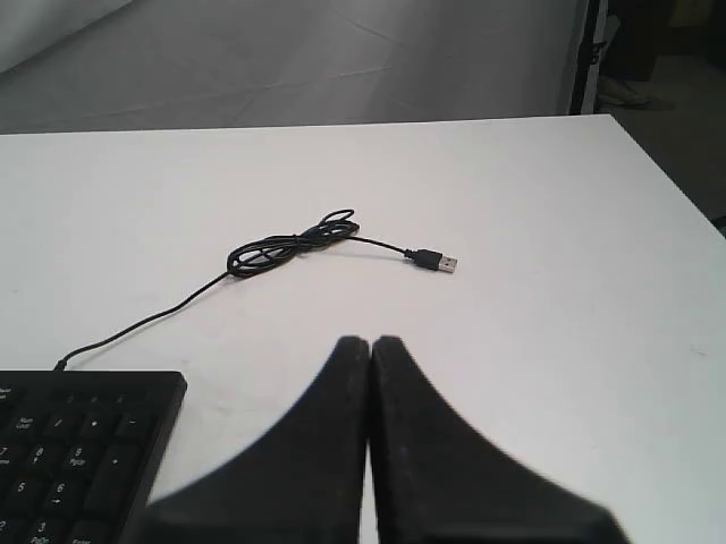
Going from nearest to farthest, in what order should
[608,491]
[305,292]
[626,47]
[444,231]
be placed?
1. [608,491]
2. [305,292]
3. [444,231]
4. [626,47]

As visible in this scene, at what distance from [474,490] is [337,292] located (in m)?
0.35

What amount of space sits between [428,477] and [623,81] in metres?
3.13

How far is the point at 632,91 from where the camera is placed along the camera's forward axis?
2772 millimetres

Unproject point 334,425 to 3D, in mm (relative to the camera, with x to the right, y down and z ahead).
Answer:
(-4, 25, 79)

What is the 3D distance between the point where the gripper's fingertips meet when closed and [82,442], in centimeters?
22.1

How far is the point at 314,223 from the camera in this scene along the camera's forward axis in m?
0.49

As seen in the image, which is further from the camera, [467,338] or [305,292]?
[305,292]

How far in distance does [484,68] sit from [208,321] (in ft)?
3.00

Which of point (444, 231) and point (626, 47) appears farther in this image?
point (626, 47)

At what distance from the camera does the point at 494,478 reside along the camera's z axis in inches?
2.52

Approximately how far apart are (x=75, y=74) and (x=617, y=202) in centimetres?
100.6

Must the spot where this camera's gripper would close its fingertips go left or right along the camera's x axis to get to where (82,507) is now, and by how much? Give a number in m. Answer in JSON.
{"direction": "left", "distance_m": 0.127}

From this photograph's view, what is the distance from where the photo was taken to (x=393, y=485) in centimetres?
6.4

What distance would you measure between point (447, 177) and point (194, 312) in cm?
28.2

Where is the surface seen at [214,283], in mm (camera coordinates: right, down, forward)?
(-112, 26, 426)

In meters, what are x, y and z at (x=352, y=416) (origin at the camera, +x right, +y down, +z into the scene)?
(-0.001, 0.024, 0.082)

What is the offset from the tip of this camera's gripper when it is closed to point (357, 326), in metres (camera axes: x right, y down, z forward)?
(-0.005, 0.019, 0.265)

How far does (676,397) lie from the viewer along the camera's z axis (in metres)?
0.33

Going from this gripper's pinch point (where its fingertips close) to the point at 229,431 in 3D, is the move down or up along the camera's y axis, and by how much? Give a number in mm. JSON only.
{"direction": "down", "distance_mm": 69}

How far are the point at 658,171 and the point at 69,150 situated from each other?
619mm

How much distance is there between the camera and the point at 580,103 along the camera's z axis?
1.11 meters

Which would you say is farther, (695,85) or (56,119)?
(695,85)

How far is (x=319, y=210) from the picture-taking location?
511 millimetres

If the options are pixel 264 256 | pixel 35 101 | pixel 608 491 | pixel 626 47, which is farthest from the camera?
pixel 626 47

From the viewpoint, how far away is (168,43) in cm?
106.1

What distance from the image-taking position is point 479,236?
18.48 inches
